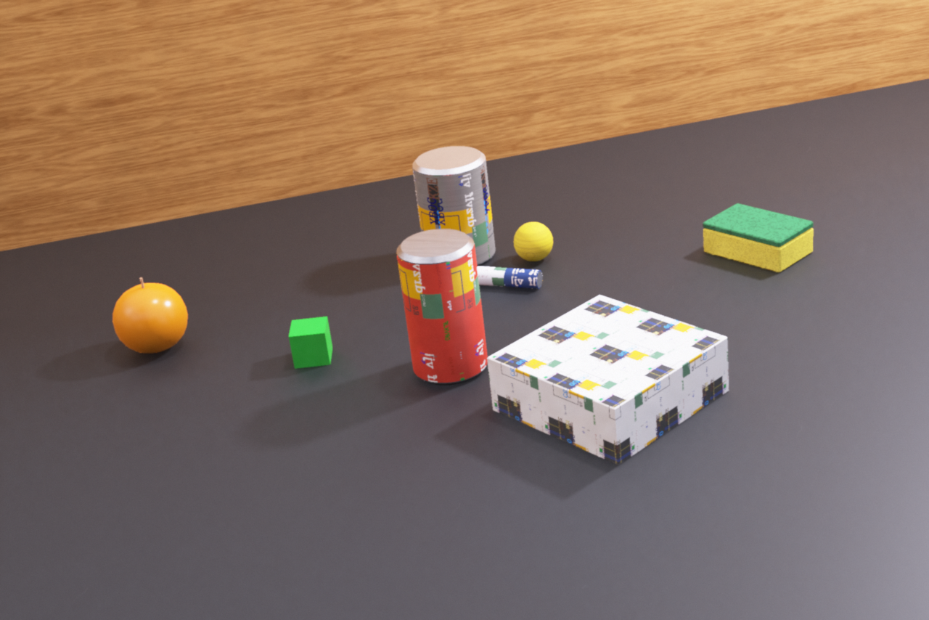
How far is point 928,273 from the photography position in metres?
1.271

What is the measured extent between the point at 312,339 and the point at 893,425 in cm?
50.2

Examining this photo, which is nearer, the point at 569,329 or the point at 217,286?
the point at 569,329

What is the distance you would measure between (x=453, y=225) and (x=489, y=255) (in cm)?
5.7

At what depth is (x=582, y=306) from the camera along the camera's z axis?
1174mm

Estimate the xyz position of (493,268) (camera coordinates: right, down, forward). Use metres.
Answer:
(0.028, -0.040, 1.341)

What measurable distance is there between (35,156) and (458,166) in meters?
0.535

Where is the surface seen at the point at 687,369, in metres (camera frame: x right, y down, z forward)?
(0.175, 0.046, 1.071)

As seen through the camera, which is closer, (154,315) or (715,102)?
(154,315)

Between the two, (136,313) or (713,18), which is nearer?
(136,313)

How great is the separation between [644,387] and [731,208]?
1.285ft

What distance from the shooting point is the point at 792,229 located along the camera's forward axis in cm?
131.4

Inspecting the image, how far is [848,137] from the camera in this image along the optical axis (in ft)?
5.269

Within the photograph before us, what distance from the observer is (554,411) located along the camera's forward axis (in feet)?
3.522

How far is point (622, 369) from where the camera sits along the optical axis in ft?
3.510

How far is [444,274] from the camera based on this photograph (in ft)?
3.709

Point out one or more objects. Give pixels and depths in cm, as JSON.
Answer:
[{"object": "battery", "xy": [509, 277], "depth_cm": 133.1}, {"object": "block", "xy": [310, 342], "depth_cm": 122.8}]

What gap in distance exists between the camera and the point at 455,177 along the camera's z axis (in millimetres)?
1342
